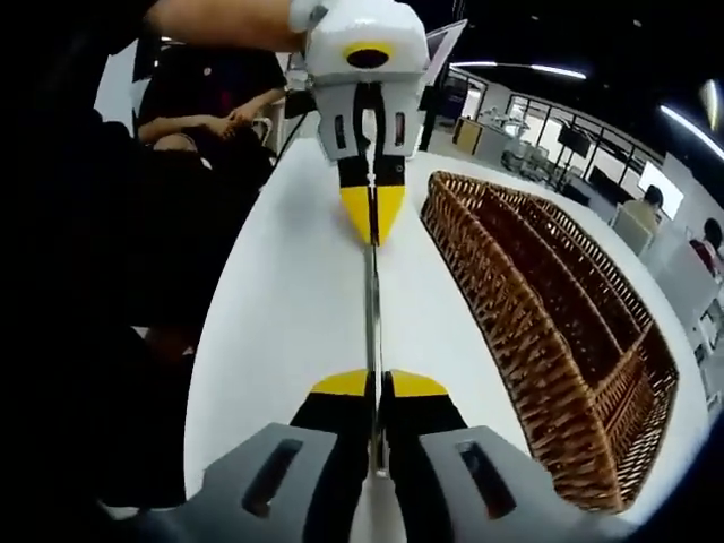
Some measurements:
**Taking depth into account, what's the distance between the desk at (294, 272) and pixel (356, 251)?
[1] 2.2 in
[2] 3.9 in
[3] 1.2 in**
1

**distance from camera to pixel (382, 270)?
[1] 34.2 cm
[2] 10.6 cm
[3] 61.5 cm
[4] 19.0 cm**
4

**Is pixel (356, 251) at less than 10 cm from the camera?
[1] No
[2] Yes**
1

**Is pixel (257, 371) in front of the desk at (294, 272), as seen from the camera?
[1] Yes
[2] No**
1

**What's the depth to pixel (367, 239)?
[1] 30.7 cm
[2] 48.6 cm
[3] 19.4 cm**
3

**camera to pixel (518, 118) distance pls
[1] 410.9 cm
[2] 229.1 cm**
1

